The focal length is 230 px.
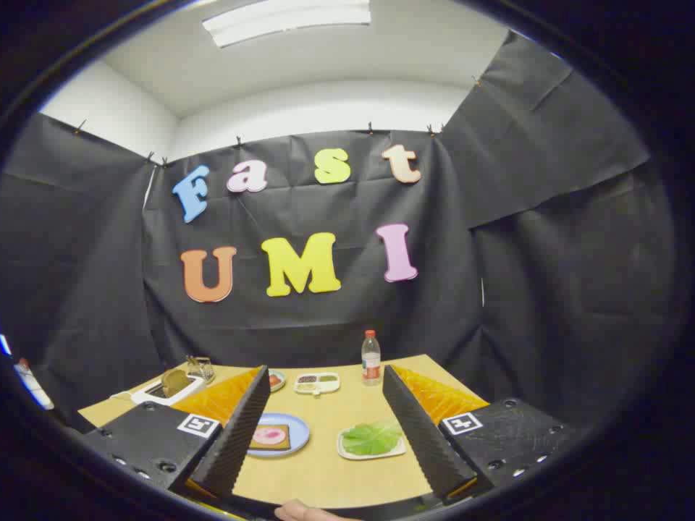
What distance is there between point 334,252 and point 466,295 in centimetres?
70.6

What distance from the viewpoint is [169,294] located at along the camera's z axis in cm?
95.1

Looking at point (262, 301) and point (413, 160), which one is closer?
point (262, 301)

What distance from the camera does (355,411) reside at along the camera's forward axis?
0.528 meters

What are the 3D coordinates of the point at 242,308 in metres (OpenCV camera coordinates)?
(-0.504, 0.265, 1.020)

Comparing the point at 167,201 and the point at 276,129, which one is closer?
the point at 167,201

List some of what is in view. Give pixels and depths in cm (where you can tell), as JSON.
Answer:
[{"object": "white toaster", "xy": [167, 391]}, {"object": "blue plate", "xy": [295, 436], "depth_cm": 37.8}, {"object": "leafy greens", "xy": [372, 438], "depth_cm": 37.7}, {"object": "plastic bottle", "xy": [371, 358], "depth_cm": 69.2}, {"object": "wire holder", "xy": [200, 368]}, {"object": "white divided dish", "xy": [317, 383], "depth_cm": 70.4}]

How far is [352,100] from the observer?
128.6 cm

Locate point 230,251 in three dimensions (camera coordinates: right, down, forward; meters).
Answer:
(-0.583, -0.055, 1.065)

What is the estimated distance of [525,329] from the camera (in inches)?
28.65

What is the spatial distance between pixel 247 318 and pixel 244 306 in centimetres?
7.0

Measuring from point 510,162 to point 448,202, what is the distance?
1.479 feet

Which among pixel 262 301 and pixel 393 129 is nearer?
pixel 262 301

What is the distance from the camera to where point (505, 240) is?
2.848 ft

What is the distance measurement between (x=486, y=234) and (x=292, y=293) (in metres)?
0.990

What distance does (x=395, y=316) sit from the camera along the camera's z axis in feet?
3.550

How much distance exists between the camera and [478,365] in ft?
3.192

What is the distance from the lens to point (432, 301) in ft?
3.567
